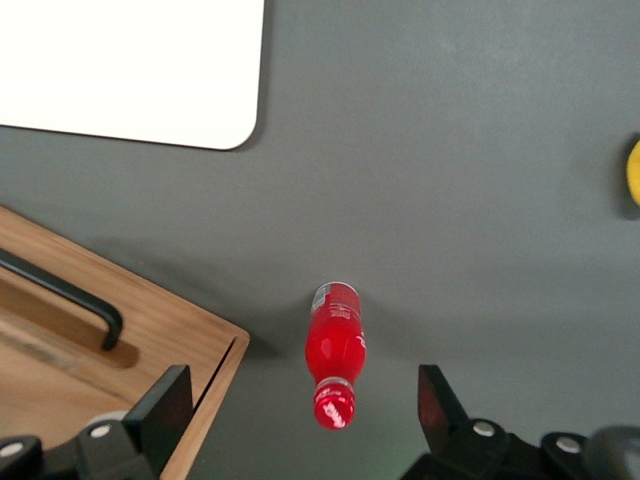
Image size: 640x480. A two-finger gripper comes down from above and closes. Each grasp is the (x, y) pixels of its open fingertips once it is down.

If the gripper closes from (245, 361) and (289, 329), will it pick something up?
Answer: No

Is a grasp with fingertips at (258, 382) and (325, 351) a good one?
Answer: No

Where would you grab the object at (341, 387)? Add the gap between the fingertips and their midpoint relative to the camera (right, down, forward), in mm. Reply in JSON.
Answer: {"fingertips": [[299, 385], [367, 384]], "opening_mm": 50, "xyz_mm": [7, 107, 283]}

